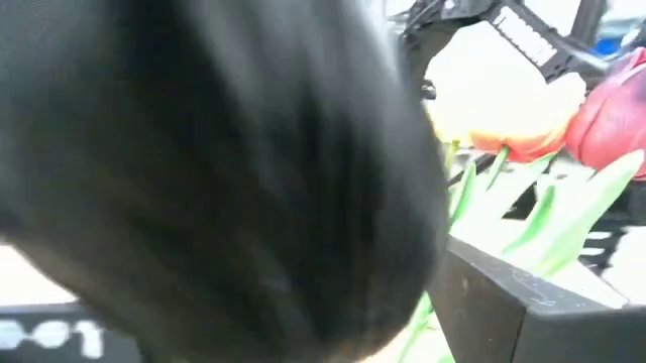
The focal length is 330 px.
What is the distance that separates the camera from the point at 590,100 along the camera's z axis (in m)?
0.12

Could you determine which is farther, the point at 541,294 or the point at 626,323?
the point at 541,294

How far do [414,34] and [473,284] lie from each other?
0.51m

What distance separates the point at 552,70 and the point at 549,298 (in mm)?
418

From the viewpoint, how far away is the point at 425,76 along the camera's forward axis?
53.6 cm

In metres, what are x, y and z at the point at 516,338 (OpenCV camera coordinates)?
(0.035, 0.029, 0.060)

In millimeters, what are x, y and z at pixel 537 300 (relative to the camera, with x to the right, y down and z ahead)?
(39, 21, 59)

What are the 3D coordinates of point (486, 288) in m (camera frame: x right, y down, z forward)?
(0.034, 0.022, 0.068)

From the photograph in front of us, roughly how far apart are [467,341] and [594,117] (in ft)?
0.33

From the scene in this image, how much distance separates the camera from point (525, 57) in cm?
40.7

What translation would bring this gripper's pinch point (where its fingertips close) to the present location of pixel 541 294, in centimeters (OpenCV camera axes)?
(3.1, 0.2, -4.8)

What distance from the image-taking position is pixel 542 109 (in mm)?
141

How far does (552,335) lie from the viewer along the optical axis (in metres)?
0.05

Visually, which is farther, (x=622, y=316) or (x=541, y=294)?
(x=541, y=294)

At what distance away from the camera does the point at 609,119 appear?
0.384 feet

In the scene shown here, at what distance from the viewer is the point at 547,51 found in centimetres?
38.2

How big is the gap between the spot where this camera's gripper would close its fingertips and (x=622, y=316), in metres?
0.07

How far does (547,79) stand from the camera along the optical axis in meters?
0.39

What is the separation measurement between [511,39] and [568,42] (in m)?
0.06

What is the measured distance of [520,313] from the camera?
5.8 cm

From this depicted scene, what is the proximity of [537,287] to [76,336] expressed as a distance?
0.07 metres
